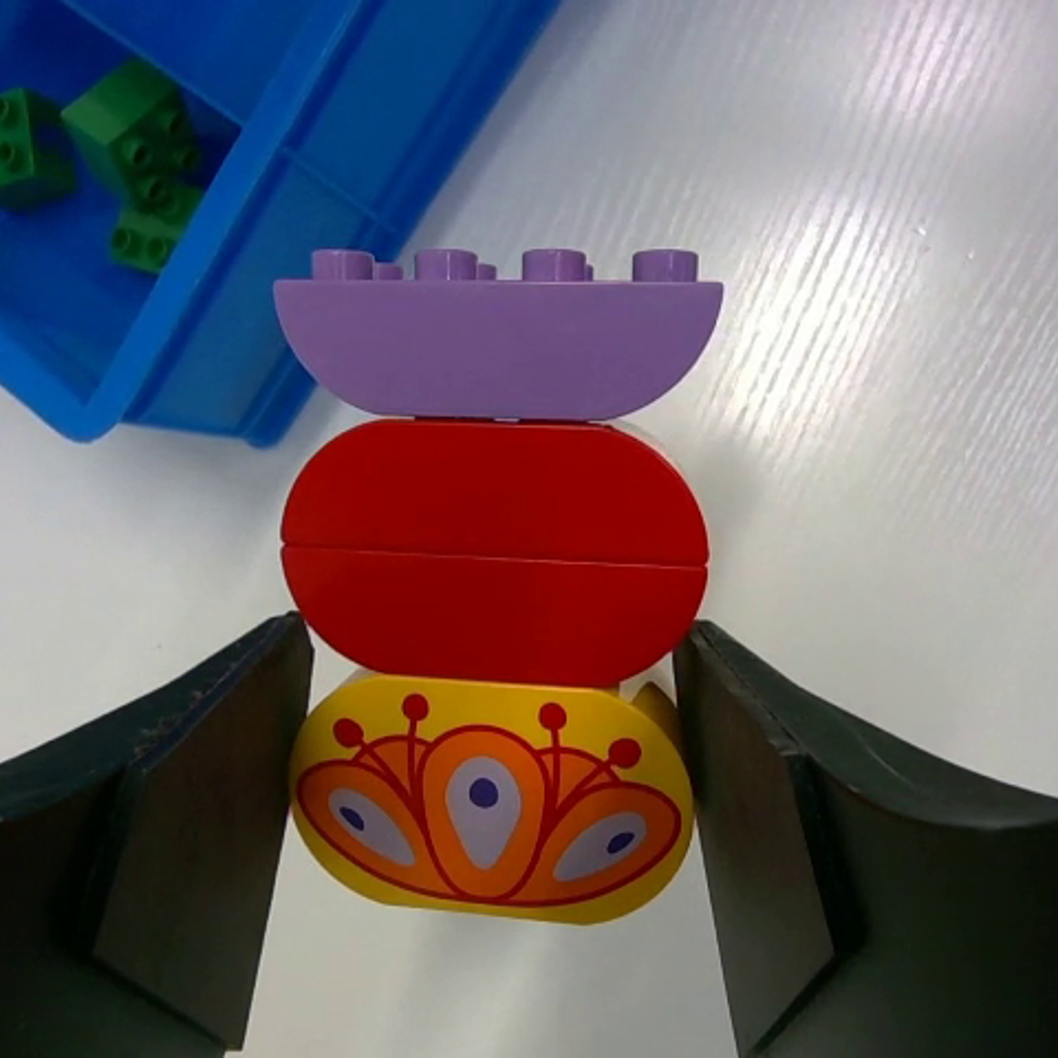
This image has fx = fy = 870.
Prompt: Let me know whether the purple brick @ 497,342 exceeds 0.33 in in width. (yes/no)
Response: Yes.

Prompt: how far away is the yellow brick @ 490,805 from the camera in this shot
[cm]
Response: Somewhere near 12.7 cm.

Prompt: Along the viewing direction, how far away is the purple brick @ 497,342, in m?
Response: The camera is 0.117 m from the purple brick @ 497,342.

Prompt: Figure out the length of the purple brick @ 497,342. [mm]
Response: Looks like 59 mm.

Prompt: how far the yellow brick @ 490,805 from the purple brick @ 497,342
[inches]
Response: Just about 2.6 in.

